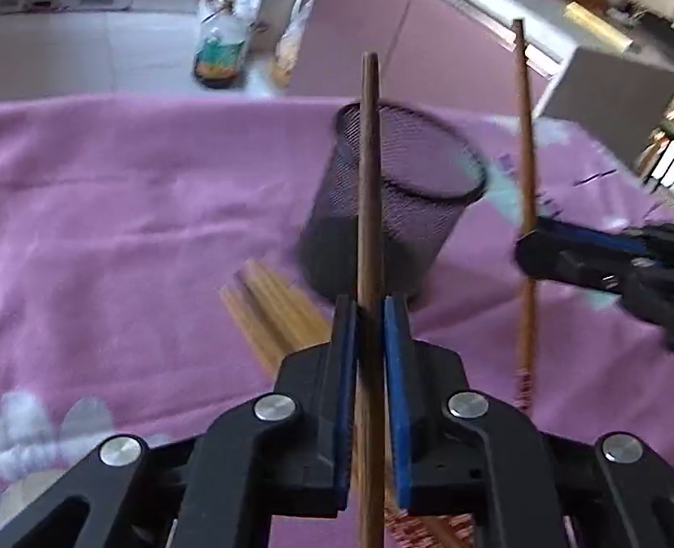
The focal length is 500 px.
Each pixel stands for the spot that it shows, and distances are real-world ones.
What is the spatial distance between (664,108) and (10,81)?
6.617ft

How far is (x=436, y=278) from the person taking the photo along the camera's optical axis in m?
0.33

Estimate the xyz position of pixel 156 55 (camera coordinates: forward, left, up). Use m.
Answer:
(1.758, 0.730, 0.831)

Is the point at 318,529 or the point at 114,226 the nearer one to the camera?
the point at 318,529

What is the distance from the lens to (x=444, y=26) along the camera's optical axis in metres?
0.90

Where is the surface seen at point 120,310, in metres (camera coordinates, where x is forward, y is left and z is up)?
(0.237, 0.108, -0.022)

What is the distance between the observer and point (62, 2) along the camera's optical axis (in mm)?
1746

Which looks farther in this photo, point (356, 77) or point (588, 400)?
point (356, 77)

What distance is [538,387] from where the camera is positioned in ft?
0.93

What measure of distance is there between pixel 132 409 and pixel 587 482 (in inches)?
7.40

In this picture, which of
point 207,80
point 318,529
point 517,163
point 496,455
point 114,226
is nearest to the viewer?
point 496,455

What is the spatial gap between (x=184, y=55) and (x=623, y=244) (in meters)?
1.99

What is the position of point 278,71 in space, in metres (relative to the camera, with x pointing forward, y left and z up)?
(1.608, 0.206, 0.685)

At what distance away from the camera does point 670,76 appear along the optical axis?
0.90 meters

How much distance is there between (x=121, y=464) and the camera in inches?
3.16

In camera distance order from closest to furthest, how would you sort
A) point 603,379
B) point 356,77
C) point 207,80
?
point 603,379, point 356,77, point 207,80

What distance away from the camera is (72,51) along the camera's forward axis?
63.44 inches

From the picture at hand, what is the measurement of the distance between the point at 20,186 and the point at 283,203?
6.81 inches

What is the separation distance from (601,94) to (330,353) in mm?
901

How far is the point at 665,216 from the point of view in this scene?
50.3 centimetres

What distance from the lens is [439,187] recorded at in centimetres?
26.9

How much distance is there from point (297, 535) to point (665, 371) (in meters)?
0.29

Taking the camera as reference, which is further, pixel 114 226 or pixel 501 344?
pixel 501 344
